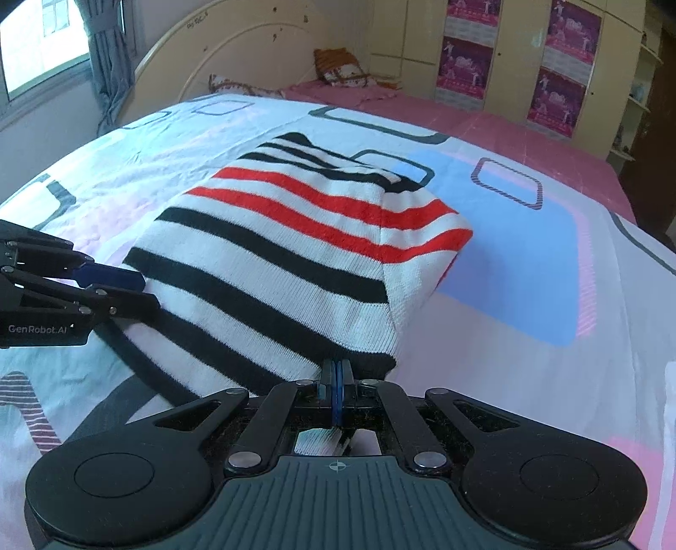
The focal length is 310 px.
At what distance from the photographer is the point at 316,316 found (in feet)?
0.52

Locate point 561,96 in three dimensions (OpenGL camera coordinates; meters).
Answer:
(1.605, 1.409, -1.500)

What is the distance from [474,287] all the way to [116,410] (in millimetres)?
272

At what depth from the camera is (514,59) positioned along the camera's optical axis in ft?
4.96

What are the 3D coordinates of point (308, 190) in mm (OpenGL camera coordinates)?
(-23, 79, -234)

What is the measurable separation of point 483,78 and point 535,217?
221.4 cm

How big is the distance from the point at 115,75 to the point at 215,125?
2.270ft

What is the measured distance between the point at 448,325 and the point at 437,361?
3.2 cm

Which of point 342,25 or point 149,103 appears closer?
point 149,103

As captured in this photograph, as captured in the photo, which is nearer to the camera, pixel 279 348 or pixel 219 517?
pixel 219 517

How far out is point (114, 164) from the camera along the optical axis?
14.61 inches

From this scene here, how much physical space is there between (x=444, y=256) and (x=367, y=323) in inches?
3.17

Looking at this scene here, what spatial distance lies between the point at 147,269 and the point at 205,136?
0.34 meters

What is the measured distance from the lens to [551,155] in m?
1.13

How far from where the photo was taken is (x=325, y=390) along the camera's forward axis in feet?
0.33

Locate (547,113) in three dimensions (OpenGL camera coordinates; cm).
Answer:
(153.3, 131.3, -165.3)

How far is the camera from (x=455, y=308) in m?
0.22

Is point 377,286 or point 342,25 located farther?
point 342,25

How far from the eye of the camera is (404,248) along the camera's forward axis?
0.647 feet

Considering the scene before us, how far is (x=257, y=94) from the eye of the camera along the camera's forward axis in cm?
109.3

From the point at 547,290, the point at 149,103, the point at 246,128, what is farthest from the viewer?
the point at 149,103

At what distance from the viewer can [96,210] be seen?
28.9 cm

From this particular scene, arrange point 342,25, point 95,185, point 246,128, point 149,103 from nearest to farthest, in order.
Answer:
point 95,185 → point 246,128 → point 149,103 → point 342,25
